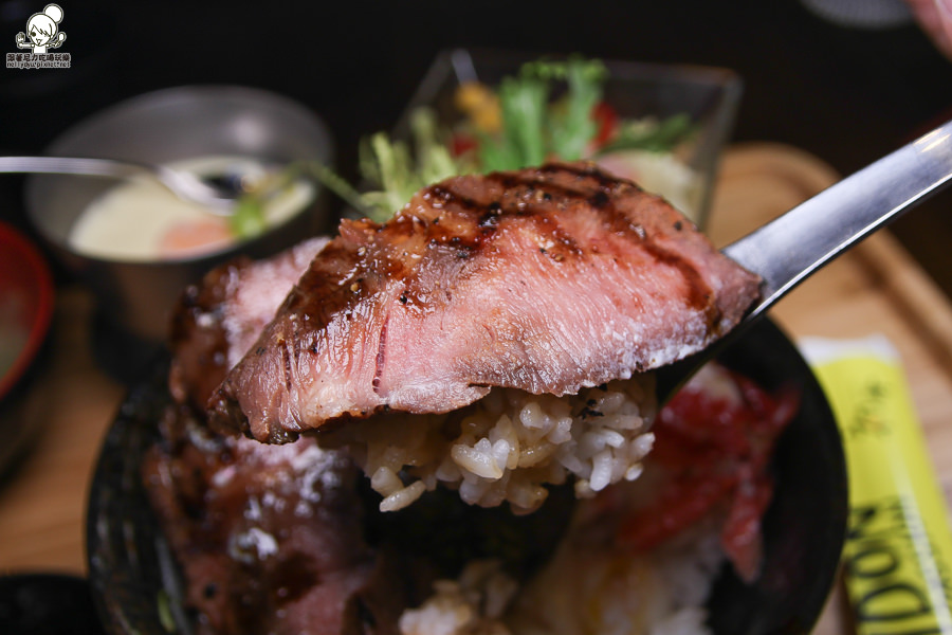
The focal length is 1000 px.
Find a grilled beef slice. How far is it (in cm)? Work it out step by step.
Location: (484, 303)
Edges: (214, 396), (713, 248)
Apparent size = sqrt((713 - 214)**2 + (396 - 248)**2) = 520 px
True size ~ 6.8 cm
Depth = focal length * true size / apparent size = 1000 * 6.8 / 520 = 13.1 cm
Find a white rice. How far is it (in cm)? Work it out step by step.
Location: (507, 445)
Edges: (323, 441), (650, 432)
Apparent size = sqrt((650 - 323)**2 + (441 - 432)**2) = 327 px
True size ~ 4.4 cm
Depth = focal length * true size / apparent size = 1000 * 4.4 / 327 = 13.5 cm
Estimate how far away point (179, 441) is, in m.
0.17
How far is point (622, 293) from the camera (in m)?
0.14
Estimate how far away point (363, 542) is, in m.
0.16
